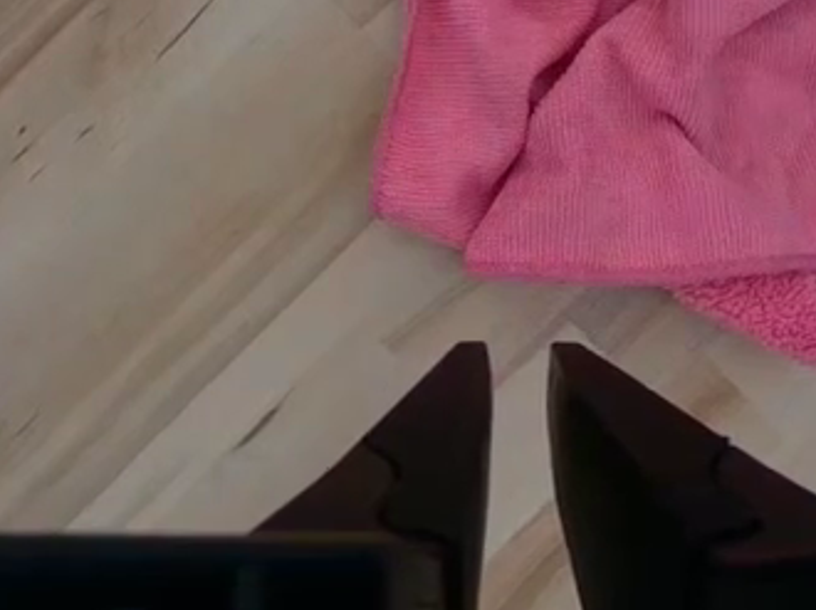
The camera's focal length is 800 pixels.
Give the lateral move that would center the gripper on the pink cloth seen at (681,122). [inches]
Right by 2.4 in.

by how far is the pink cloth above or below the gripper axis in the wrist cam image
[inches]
Up by 0.3 in.

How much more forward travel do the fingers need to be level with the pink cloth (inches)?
5.9 in.

